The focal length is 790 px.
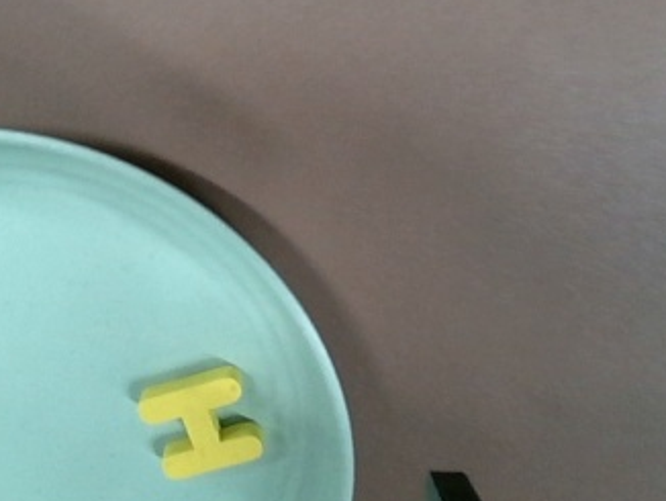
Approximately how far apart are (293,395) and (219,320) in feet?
0.10

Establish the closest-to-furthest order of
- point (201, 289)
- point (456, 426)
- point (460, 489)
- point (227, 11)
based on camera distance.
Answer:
point (460, 489)
point (227, 11)
point (201, 289)
point (456, 426)

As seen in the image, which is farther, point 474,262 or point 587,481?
point 587,481

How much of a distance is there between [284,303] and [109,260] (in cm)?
5.7

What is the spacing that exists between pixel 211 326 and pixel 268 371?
0.072 feet

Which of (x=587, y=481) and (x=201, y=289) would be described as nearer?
(x=201, y=289)

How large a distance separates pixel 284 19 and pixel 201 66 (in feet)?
0.08

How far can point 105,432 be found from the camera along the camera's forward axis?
0.800ft

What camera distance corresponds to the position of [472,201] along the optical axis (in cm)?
22.6

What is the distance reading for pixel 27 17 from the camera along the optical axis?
0.20 meters

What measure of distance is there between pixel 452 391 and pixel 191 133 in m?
0.11

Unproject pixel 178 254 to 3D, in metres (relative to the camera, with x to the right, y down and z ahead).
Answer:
(-0.044, 0.001, 0.222)

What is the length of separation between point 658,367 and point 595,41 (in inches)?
3.90

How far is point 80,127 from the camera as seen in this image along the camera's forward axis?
213 millimetres

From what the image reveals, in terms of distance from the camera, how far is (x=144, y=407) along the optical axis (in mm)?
231

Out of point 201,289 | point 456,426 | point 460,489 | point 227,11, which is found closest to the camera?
point 460,489

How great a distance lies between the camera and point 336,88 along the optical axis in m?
0.21

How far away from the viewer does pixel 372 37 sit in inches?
8.21

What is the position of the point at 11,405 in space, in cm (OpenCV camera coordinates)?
(-10.0, 4.9, 24.0)

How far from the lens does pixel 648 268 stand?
23.5 cm

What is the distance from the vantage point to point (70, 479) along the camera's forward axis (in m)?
0.25

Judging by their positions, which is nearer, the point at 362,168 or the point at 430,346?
the point at 362,168

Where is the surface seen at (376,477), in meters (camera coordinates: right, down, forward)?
(0.013, 0.072, 0.258)
